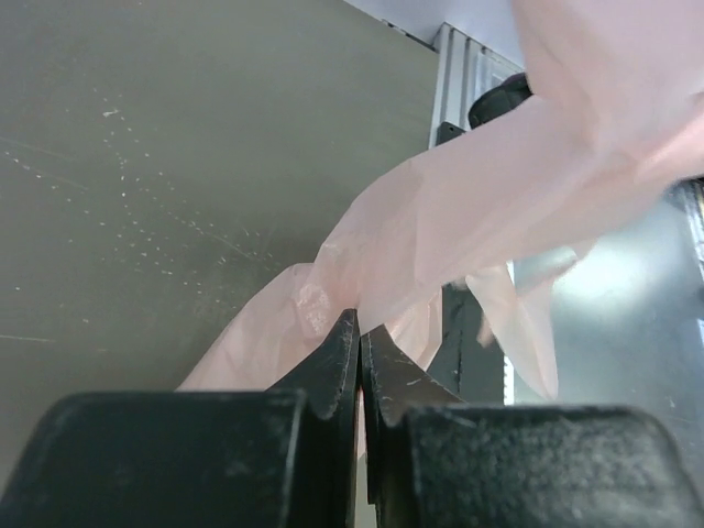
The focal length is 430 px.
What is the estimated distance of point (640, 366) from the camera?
52.5 centimetres

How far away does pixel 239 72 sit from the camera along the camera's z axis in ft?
1.47

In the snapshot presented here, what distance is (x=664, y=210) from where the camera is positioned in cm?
70.5

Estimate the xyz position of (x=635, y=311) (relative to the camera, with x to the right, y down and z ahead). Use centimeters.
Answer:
(36.9, 6.3, 56.5)

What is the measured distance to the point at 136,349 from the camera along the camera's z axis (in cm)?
30.8

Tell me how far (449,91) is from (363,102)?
15.2 cm

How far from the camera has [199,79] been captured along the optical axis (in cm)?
42.4

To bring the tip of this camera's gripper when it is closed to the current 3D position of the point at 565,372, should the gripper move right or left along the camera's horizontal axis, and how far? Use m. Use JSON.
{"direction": "right", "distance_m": 0.229}

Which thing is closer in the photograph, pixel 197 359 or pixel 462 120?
pixel 197 359

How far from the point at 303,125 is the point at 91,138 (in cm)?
19.7

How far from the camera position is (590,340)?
50.7 cm

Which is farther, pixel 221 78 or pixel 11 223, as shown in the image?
pixel 221 78

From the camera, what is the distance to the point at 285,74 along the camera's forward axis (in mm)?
475

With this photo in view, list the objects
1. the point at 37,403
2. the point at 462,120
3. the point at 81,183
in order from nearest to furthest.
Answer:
the point at 37,403 → the point at 81,183 → the point at 462,120

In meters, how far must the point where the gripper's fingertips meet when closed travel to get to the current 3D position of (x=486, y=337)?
0.32

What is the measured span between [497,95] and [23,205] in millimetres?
400

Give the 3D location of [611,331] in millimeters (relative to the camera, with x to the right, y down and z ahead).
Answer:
(315, 83, 529)

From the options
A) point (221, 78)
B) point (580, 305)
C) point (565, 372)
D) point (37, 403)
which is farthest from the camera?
point (580, 305)

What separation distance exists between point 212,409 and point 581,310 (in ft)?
1.86

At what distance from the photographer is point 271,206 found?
1.318 feet

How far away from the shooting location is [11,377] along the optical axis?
27.1cm

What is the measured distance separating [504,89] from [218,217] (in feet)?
0.93

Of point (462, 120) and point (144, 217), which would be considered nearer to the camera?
point (144, 217)

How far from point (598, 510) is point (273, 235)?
0.38 m

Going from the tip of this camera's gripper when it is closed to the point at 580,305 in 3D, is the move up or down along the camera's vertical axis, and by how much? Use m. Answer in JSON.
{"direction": "down", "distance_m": 0.031}

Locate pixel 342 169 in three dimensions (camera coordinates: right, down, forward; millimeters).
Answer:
(-16, -100, 456)

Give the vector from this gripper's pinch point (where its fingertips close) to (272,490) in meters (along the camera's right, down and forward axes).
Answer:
(-0.007, -0.002, -0.117)
